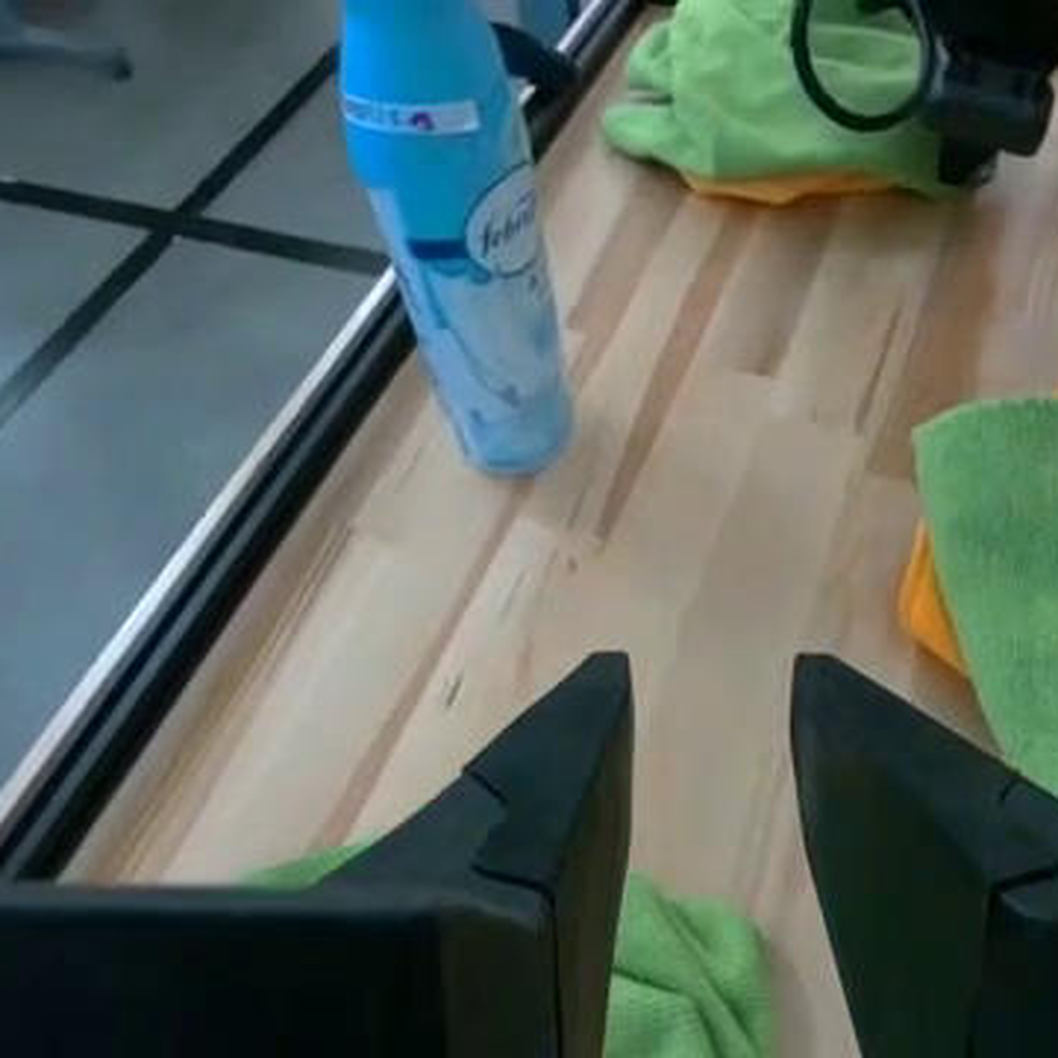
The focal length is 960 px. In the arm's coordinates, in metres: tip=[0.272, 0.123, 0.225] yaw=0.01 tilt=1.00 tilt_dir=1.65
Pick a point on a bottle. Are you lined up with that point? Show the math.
Bottle: at (459, 251)
Where the gripper would land if lowered straight down: (759, 1051)
Error right in the picture ≈ -0.085 m
Error up in the picture ≈ 0.232 m
Picture right, in the arm's axes = (cos(yaw), sin(yaw)) = (cos(0.01), sin(0.01)) = (1.000, 0.010)
Picture up, in the arm's axes = (-sin(yaw), cos(yaw)) = (-0.010, 1.000)
Move = error right × picture right + error up × picture up = -0.085 × (1.000, 0.010) + 0.232 × (-0.010, 1.000) = (-0.087, 0.231) m
Goal = tip + move = (0.272, 0.123) + (-0.087, 0.231) = (0.185, 0.354) m
Length of the move = √((-0.087)² + 0.231²) = 0.247 m
Lined up (within 0.02 m)? 0.247 ≥ 0.02, so no
